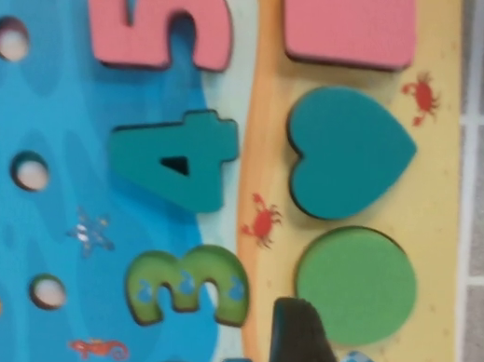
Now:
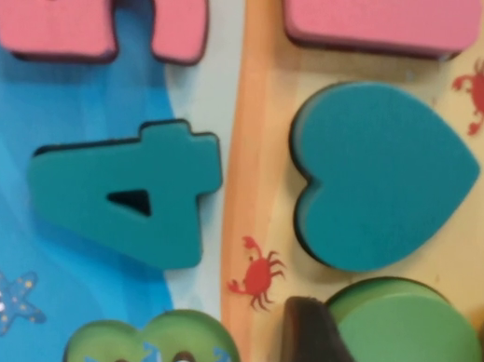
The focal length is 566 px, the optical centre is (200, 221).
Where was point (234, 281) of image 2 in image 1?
[246, 225]
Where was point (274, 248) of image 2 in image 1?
[274, 203]
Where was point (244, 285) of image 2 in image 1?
[253, 228]
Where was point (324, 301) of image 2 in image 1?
[308, 242]
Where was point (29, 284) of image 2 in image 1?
[104, 222]
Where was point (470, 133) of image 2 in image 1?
[414, 124]
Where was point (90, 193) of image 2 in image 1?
[148, 158]
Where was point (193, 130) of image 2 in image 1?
[220, 117]
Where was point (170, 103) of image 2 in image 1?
[204, 98]
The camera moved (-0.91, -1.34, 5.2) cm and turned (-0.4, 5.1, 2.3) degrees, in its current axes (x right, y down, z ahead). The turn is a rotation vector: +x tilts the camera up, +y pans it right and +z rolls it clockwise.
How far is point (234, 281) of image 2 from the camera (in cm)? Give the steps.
Match in image 1: (246, 225)
Lens distortion: small
With the camera's turn undone = (246, 225) rotated by (0.4, -5.1, -2.3) degrees = (196, 220)
Parallax in y = 220 − 281 = -61 px
Pixels from centre = 220 − 221 = -1 px
Depth = (focal length × move down − pixels from centre × move ahead) ÷ parallax = (566 × (-1.34) − (-1) × 5.2) ÷ (-61) = (-758.44 − (-5.2)) ÷ (-61) = -753.24 ÷ (-61) = 12.3 cm
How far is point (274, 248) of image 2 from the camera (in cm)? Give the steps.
Match in image 1: (274, 203)
Lens distortion: small
With the camera's turn undone = (274, 203) rotated by (0.4, -5.1, -2.3) degrees = (222, 197)
Parallax in x = 222 − 274 = -52 px
Pixels from centre = 222 − 200 = 22 px
Depth = (focal length × move right − pixels from centre × move ahead) ÷ parallax = (566 × (-0.91) − 22 × 5.2) ÷ (-52) = (-515.06 − 114.4) ÷ (-52) = -629.46 ÷ (-52) = 12.1 cm
